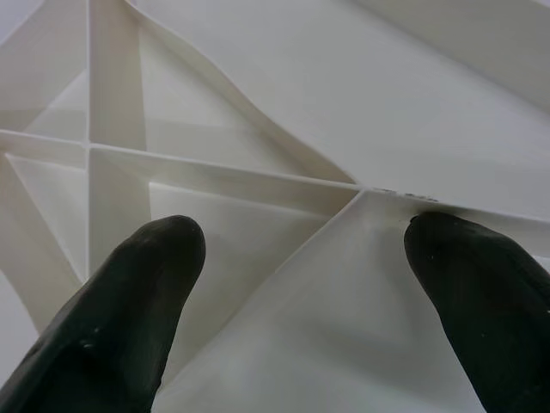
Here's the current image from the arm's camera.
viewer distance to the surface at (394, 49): 12.5 cm.
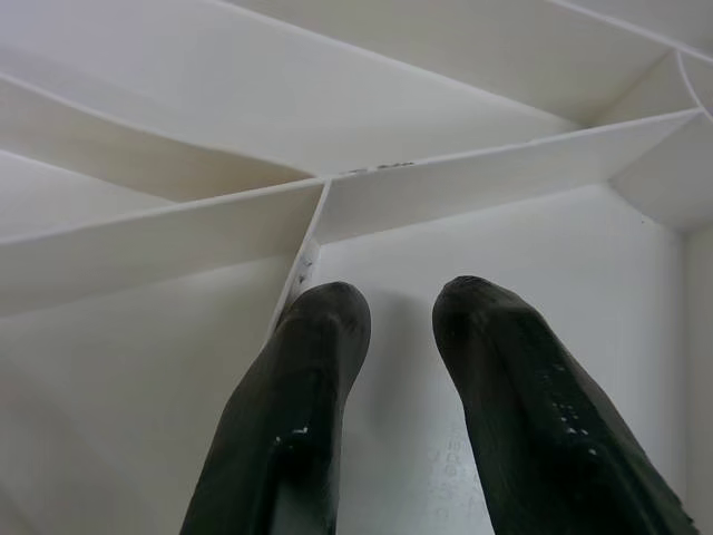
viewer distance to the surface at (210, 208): 9.6 cm.
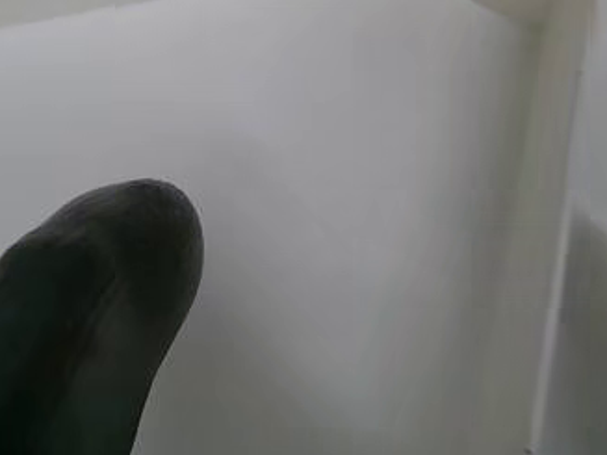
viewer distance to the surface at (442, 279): 11.7 cm.
